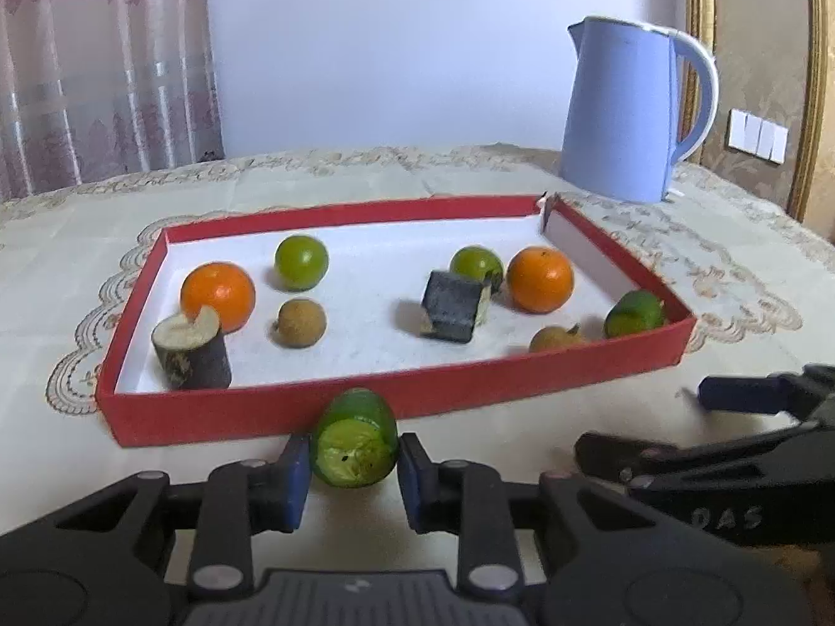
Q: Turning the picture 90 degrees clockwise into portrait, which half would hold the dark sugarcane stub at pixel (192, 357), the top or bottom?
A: top
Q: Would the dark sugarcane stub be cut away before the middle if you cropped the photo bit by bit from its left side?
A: yes
